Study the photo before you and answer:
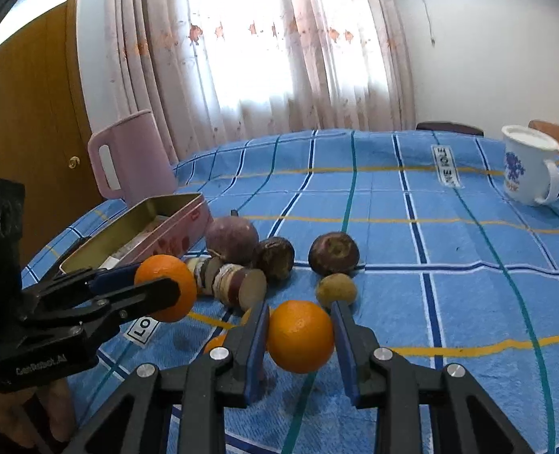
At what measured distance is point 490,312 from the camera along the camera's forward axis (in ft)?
0.384

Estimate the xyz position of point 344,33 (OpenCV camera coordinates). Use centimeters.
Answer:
(43.4, -143.6, 136.7)

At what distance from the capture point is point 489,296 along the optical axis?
128mm

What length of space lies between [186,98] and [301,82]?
27.20 inches

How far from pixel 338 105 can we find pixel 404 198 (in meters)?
1.518

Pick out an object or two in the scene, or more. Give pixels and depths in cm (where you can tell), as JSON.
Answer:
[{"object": "pink jug", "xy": [132, 154], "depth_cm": 46.8}, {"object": "mug", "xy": [532, 170]}]

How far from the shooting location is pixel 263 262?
0.194m

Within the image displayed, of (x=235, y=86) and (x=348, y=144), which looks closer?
(x=348, y=144)

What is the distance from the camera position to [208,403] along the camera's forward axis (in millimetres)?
54

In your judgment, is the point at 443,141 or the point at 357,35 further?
the point at 357,35

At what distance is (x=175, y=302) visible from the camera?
0.137m

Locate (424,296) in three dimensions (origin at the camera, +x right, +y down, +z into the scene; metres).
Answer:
(0.105, 0.050, 0.152)

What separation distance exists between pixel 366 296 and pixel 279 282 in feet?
0.241

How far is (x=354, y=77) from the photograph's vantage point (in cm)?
157.7

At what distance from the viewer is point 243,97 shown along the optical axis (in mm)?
1230

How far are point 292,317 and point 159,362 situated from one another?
124 millimetres

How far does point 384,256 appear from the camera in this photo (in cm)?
20.3

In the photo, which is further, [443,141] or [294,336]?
[443,141]
